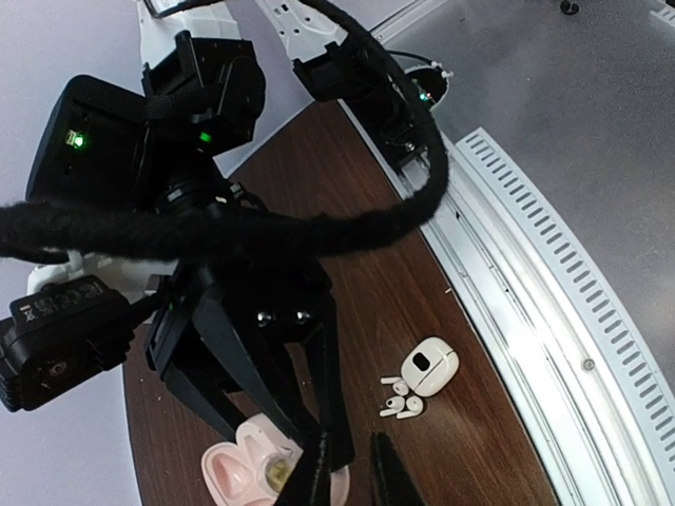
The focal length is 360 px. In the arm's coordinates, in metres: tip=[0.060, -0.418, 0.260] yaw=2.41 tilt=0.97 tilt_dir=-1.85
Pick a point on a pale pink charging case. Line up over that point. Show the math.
Pale pink charging case: at (233, 468)
Where the gripper would land: (497, 414)
Error right in the image ≈ -0.052 m
Error up in the image ≈ -0.013 m
Image right, in the arm's axes = (cos(yaw), sin(yaw)) = (cos(2.41), sin(2.41)) = (-0.744, 0.668)
Image up, in the arm's axes = (-sin(yaw), cos(yaw)) = (-0.668, -0.744)
Move = error right * image right + error up * image up = -0.052 * (-0.744, 0.668) + (-0.013) * (-0.668, -0.744) = (0.047, -0.025) m
Target = tip + move = (0.060, -0.418) + (0.047, -0.025) = (0.107, -0.443) m
Length of the move = sqrt(0.047^2 + (-0.025)^2) = 0.053 m
Lined up already (within 0.02 m)? 0.053 >= 0.02, so no
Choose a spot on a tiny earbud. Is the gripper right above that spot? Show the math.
Tiny earbud: at (413, 405)
Where the gripper would land: (497, 414)
Error right in the image ≈ -0.078 m
Error up in the image ≈ 0.015 m
Image right, in the arm's axes = (cos(yaw), sin(yaw)) = (cos(2.41), sin(2.41)) = (-0.744, 0.668)
Image up, in the arm's axes = (-sin(yaw), cos(yaw)) = (-0.668, -0.744)
Move = error right * image right + error up * image up = -0.078 * (-0.744, 0.668) + 0.015 * (-0.668, -0.744) = (0.048, -0.063) m
Target = tip + move = (0.060, -0.418) + (0.048, -0.063) = (0.108, -0.481) m
Length of the move = sqrt(0.048^2 + (-0.063)^2) = 0.079 m
Lined up (within 0.02 m)? 0.079 >= 0.02, so no
